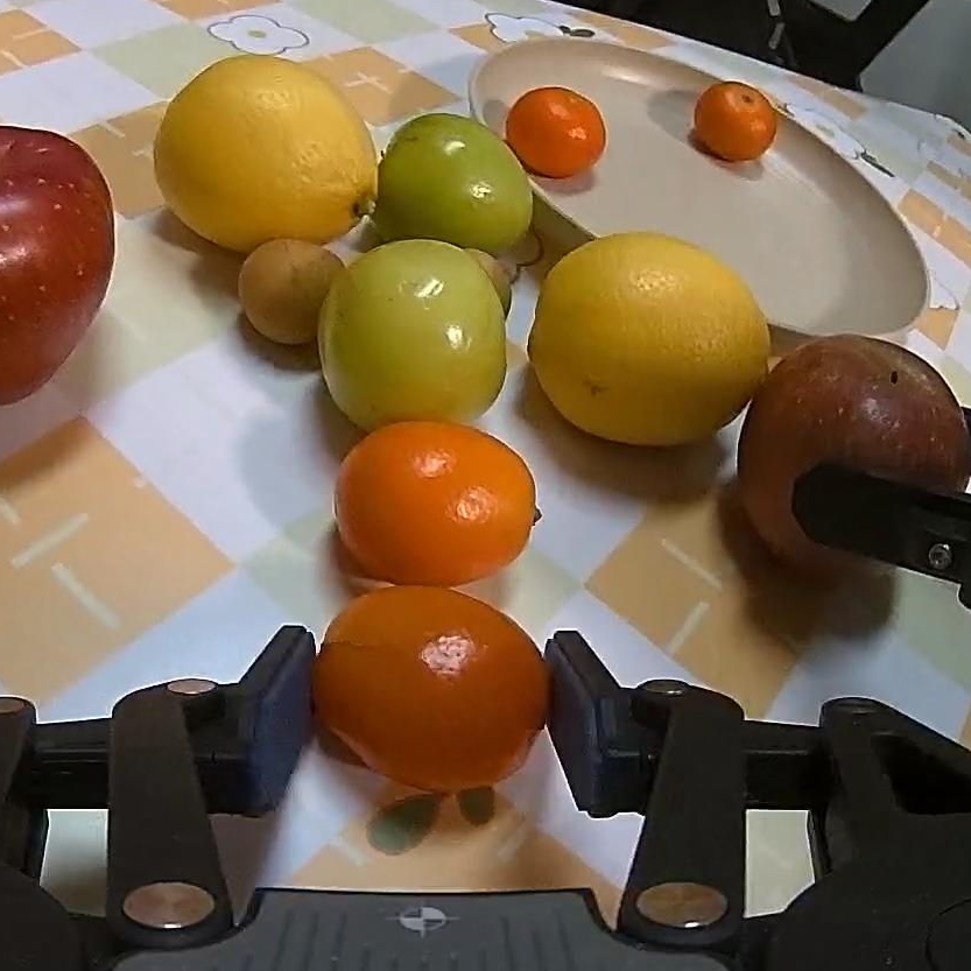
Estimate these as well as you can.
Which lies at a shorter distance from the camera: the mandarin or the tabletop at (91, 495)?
Of the mandarin and the tabletop, the lower depth value goes to the mandarin.
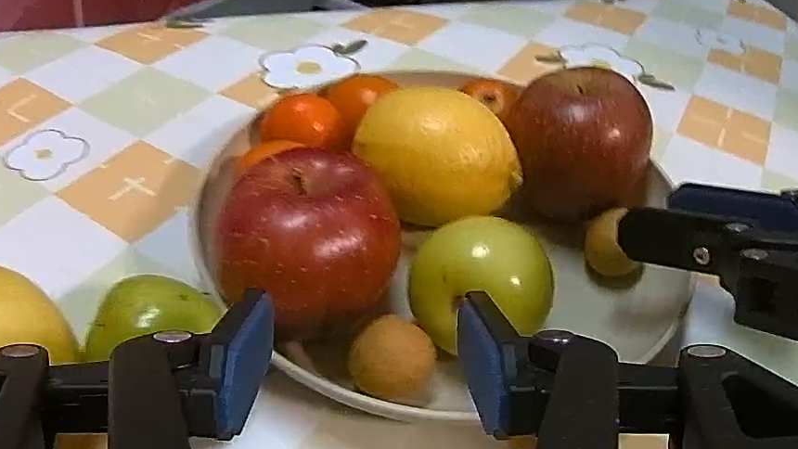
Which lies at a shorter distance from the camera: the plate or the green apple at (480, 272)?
Of the plate and the green apple at (480, 272), the lower depth value goes to the green apple.
